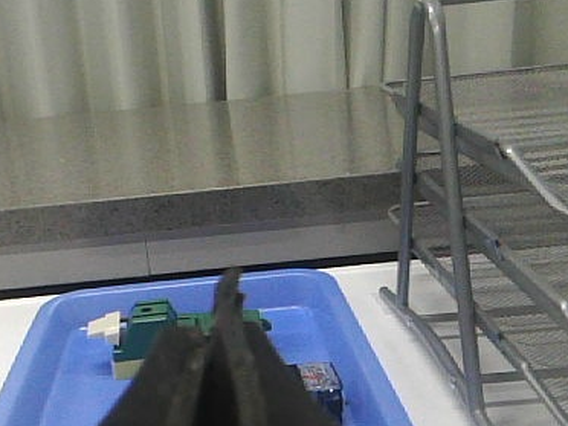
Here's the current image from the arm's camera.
- Given the spot at (170,374) and the spot at (556,138), return the one closer to the camera.
- the spot at (170,374)
- What is the depth value of the spot at (338,364)? [meters] Round it.
- about 0.57 m
- how far the spot at (121,344) from the spot at (541,420)
[meters] Round it.
- about 0.30 m
- Measured from the camera, is the spot at (121,344) farther than the spot at (139,103)? Reply YES or NO.
- NO
- how far away is the spot at (541,420) from the camera in this shot
[meters] Round it.
- about 0.51 m
